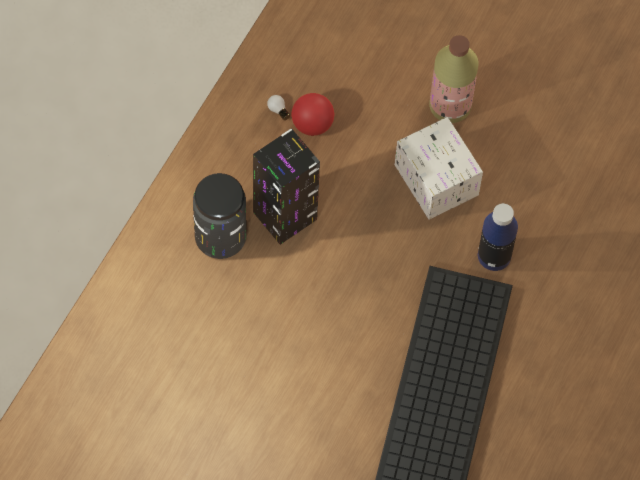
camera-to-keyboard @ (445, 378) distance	3.6 m
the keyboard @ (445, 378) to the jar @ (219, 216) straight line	0.4 m
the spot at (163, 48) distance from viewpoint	4.6 m
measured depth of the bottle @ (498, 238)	3.6 m
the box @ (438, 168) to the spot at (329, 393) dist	0.4 m
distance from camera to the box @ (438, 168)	3.7 m
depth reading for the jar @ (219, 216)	3.6 m
